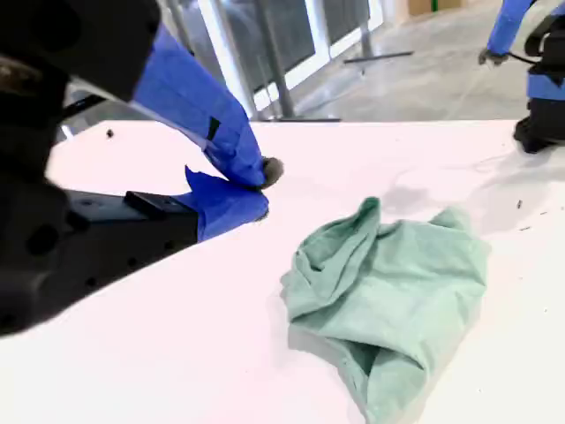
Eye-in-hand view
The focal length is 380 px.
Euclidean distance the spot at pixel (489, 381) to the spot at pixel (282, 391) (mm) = 113
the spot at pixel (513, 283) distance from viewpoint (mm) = 234
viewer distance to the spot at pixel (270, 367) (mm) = 244
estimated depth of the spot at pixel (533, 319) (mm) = 215
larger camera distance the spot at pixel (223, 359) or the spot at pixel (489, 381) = spot at pixel (223, 359)
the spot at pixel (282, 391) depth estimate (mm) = 229
